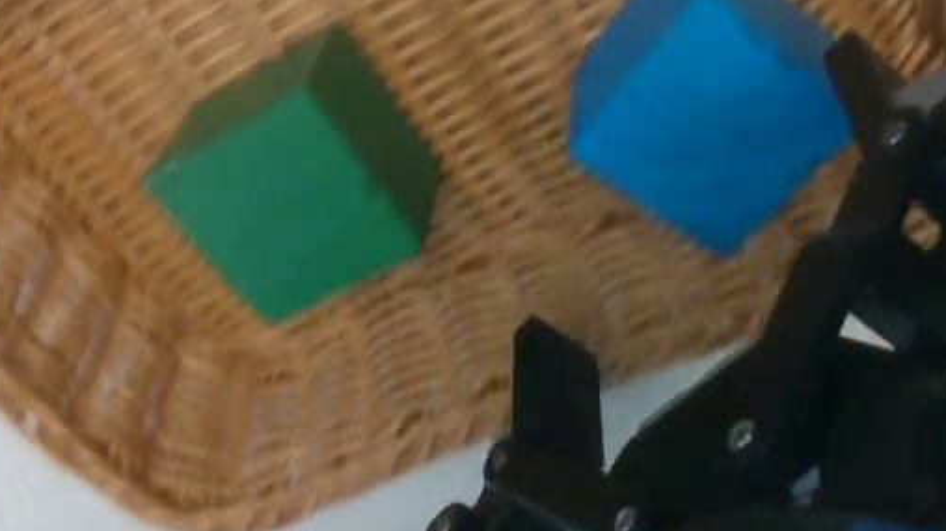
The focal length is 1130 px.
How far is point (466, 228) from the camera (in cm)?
33.6
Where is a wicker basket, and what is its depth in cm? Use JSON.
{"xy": [224, 423], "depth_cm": 36.0}
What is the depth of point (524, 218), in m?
0.33
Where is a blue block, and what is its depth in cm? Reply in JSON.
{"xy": [708, 110], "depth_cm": 26.1}
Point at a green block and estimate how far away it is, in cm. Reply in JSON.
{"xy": [298, 176], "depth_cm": 27.0}
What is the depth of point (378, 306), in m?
0.35
